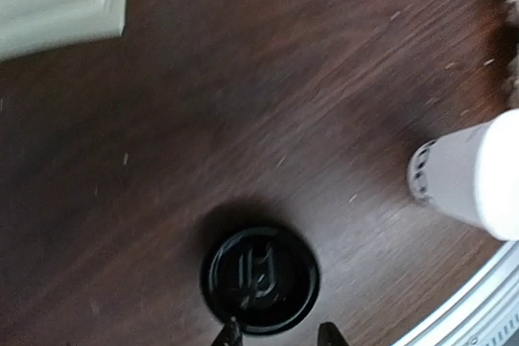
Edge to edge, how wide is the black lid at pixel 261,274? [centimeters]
8.6cm
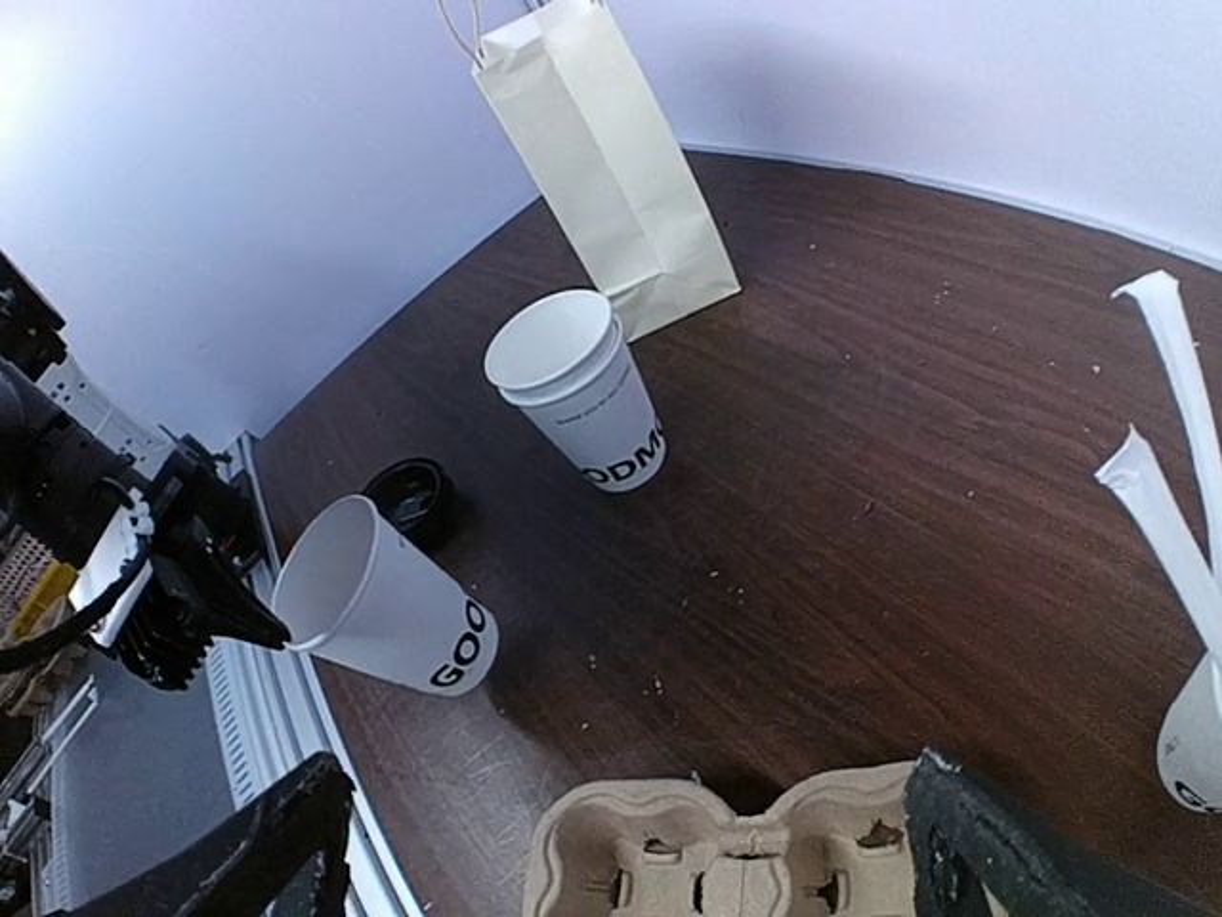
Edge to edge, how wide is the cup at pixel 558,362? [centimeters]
7.5cm
